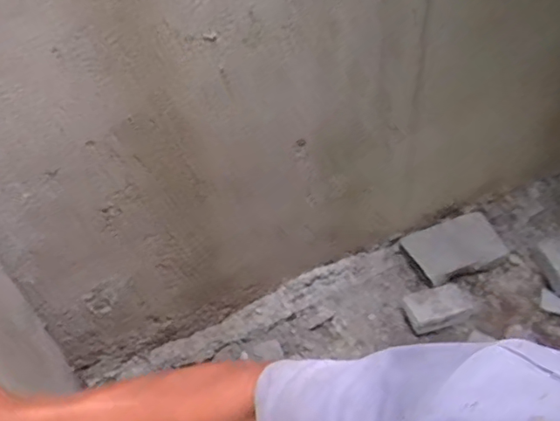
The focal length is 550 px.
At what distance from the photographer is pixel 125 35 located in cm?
101.1

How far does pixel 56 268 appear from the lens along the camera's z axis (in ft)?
4.225

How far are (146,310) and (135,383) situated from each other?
1.075m

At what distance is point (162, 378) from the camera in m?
0.472

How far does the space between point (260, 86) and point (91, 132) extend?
0.393m

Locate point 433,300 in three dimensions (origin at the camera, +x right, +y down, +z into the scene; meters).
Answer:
(0.478, 0.280, 1.699)

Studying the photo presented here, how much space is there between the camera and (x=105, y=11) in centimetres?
97.3

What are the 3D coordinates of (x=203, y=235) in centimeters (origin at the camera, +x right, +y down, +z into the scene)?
(-20.0, 6.5, 143.6)

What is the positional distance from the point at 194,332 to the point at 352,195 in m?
0.660

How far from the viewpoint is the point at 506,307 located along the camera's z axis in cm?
170.0

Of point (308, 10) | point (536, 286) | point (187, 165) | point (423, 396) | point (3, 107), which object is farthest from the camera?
point (536, 286)

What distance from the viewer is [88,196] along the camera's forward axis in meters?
1.209

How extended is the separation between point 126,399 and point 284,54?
93.0 cm

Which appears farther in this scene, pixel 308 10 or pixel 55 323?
pixel 55 323

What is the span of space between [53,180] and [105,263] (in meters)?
0.283

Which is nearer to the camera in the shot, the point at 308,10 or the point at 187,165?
the point at 308,10

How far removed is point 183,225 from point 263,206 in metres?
0.220

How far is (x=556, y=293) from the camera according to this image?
1664mm

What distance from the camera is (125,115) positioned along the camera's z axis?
1128 millimetres

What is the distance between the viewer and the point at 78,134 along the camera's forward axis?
3.639ft

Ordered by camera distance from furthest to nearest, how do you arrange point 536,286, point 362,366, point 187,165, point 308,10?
point 536,286
point 187,165
point 308,10
point 362,366

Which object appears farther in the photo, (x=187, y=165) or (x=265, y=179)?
(x=265, y=179)

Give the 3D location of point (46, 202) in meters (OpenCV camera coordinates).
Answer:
(-0.498, -0.018, 1.167)
